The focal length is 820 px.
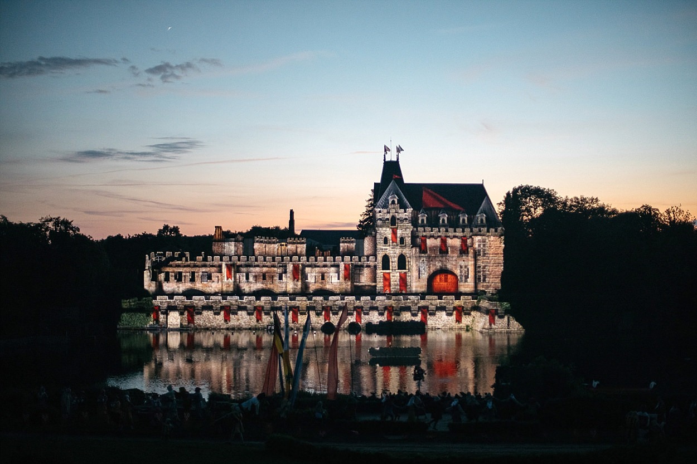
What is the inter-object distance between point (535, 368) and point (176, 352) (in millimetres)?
35776

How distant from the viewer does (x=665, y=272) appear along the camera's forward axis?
71.5 meters

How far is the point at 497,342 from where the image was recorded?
74.2m

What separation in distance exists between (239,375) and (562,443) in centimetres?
2851

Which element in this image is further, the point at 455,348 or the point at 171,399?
the point at 455,348

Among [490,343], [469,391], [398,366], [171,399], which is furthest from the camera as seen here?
[490,343]

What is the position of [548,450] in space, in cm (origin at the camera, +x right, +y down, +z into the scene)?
(730, 801, 3011)

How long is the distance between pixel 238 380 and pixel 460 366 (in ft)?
54.1

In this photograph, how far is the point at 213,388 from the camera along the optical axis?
50844 mm

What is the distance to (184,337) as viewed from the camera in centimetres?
7856

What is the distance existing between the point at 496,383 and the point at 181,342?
36.9m

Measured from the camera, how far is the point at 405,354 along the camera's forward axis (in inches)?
2510

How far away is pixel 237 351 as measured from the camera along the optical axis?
68.2 metres

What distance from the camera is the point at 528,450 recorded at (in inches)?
1198

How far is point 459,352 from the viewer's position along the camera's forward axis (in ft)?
221

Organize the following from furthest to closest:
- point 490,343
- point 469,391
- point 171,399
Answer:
point 490,343
point 469,391
point 171,399

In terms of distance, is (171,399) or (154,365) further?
(154,365)

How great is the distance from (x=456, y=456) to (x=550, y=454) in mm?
3142

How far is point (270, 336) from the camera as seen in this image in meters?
78.8

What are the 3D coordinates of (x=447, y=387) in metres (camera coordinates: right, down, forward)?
(6.09, 9.58, 50.75)

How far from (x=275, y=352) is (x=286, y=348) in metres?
1.90

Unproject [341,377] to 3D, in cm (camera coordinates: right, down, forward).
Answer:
(-47, 986, 5584)

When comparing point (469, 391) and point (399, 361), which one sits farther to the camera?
point (399, 361)
